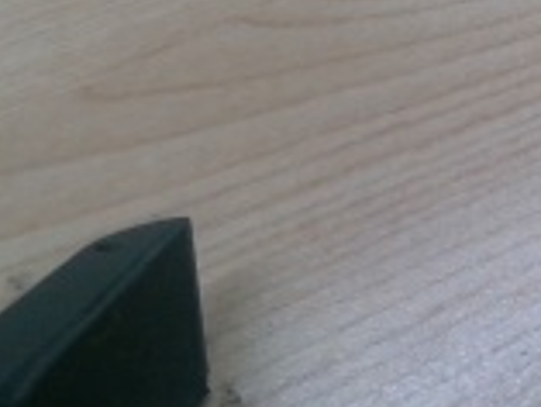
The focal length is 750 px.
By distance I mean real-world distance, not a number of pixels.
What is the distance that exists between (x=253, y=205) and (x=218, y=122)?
0.053 feet

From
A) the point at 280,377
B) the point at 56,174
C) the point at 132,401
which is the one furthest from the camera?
the point at 56,174

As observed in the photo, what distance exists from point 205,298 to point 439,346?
0.113ft

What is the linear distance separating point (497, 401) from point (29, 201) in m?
0.077

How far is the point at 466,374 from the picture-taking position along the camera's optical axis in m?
0.100

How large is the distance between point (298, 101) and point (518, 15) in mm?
40

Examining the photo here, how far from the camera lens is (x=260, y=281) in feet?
0.368

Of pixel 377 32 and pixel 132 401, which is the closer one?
pixel 132 401

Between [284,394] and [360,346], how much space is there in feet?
0.040

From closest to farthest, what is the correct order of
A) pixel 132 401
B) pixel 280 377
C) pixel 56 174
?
pixel 132 401 < pixel 280 377 < pixel 56 174

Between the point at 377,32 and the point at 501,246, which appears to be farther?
the point at 377,32

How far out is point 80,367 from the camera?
0.070 metres

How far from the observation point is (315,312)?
0.108m

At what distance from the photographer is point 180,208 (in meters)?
0.120

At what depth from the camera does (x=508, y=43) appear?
0.121m

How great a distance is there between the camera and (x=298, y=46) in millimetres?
129

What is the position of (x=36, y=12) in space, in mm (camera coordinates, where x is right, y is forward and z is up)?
(-39, 143, 33)

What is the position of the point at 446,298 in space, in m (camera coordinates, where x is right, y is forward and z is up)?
(0.025, 0.105, -0.014)

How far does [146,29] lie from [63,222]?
0.037 meters

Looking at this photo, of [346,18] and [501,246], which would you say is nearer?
[501,246]

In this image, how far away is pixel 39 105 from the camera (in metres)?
0.133

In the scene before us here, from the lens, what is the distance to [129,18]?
0.138m

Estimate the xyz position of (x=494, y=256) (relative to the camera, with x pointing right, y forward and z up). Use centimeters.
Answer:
(3.3, 10.6, -0.8)
